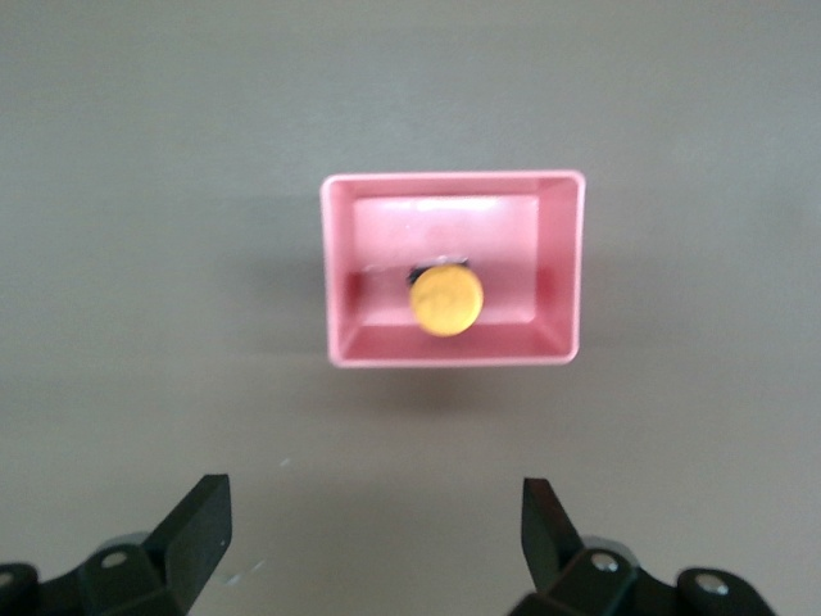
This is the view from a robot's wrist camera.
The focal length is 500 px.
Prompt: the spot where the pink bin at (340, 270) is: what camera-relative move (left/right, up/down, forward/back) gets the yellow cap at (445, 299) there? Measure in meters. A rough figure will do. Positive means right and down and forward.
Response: [-0.06, -0.02, 0.03]

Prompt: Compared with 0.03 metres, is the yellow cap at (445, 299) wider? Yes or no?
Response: Yes

